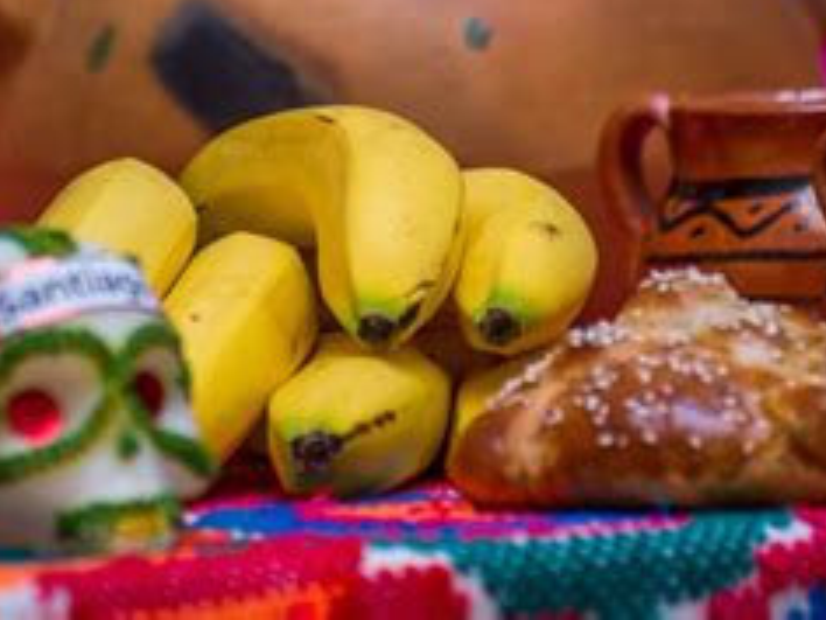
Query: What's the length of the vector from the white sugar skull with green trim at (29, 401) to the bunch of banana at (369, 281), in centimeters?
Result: Estimated: 15.7cm.
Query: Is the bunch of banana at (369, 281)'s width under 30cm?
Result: Yes.
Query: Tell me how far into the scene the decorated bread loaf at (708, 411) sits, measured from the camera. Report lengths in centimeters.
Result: That's 118.6cm.
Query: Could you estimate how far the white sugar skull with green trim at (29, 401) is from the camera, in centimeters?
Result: Depth: 112.5cm.
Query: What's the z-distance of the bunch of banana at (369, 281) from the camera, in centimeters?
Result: I'd estimate 125.9cm.
